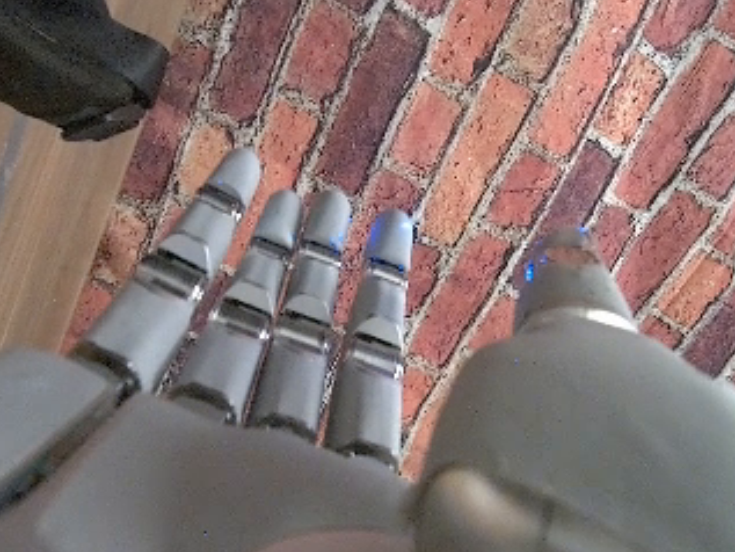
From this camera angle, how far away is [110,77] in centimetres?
22.3

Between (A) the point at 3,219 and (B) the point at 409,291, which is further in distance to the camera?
(B) the point at 409,291

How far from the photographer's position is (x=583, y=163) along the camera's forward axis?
647mm

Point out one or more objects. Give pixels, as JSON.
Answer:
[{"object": "backpack strap", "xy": [19, 15]}]

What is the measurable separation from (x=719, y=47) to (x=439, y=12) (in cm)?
32.2

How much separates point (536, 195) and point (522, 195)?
0.02 m

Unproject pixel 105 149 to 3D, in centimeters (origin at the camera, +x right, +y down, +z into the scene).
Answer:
(-24.9, -11.0, 47.8)

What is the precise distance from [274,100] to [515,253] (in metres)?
0.34

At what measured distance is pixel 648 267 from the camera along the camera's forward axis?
2.285 feet

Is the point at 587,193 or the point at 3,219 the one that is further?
the point at 587,193

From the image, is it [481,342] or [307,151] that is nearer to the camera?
[307,151]

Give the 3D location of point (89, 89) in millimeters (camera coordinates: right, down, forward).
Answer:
(-117, -72, 212)

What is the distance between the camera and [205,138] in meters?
0.59

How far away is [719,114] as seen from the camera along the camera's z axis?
64.8cm

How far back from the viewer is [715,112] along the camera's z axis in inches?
25.47

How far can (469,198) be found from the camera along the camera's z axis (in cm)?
64.4

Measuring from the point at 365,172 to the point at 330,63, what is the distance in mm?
118

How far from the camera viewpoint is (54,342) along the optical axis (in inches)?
21.87
